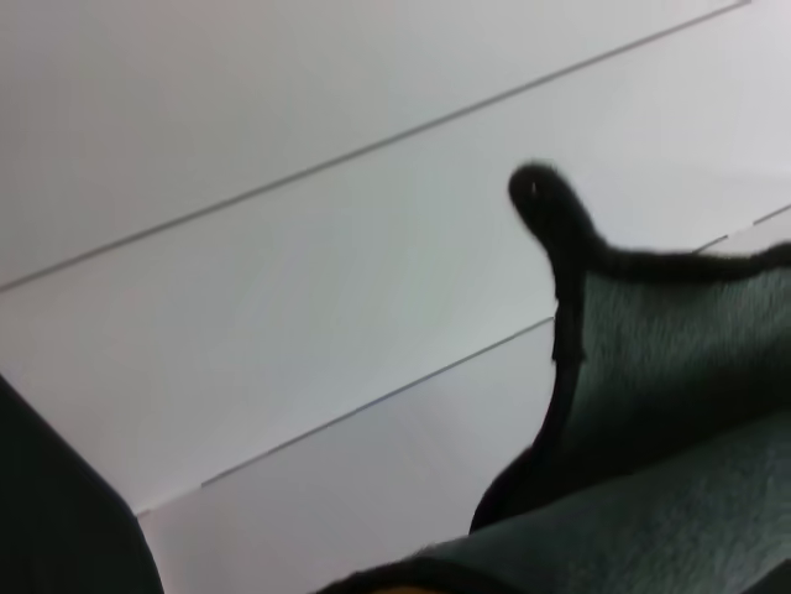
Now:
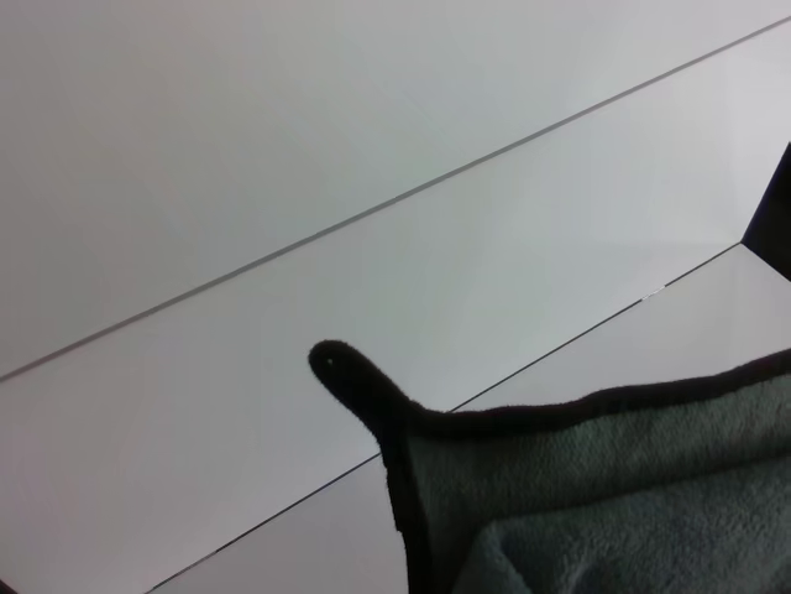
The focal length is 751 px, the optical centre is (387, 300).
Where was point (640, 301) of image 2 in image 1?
[726, 237]
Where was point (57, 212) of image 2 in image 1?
[154, 82]
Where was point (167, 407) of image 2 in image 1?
[243, 296]
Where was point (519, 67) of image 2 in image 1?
out of view
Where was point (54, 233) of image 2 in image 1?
[150, 104]
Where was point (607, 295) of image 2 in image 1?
[694, 224]
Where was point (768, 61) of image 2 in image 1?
out of view
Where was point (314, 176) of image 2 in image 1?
[410, 65]
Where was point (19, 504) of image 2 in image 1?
[99, 375]
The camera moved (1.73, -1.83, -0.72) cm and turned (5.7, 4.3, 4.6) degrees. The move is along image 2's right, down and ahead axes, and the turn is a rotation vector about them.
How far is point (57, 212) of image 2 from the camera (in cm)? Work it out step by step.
Match in image 1: (154, 82)
Lens distortion: small
With the camera's turn undone = (154, 82) rotated by (-5.7, -4.3, -4.6) degrees = (83, 178)
Parallax in y = 178 - 212 = -34 px
Pixels from centre = 178 - 300 = -122 px
Depth = (focal length * move down - pixels from centre * move ahead) / parallax = (751 * (-1.83) - (-122) * (-0.72)) / (-34) = (-1374.33 - 87.84) / (-34) = -1462.17 / (-34) = 43.0 cm
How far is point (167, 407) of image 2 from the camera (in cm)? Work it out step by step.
Match in image 1: (243, 296)
Lens distortion: small
With the camera's turn undone = (243, 296) rotated by (-5.7, -4.3, -4.6) degrees = (186, 386)
Parallax in y = 386 - 407 = -21 px
Pixels from centre = 386 - 300 = 86 px
Depth = (focal length * move down - pixels from centre * move ahead) / parallax = (751 * (-1.83) - 86 * (-0.72)) / (-21) = (-1374.33 - (-61.92)) / (-21) = -1312.41 / (-21) = 62.5 cm
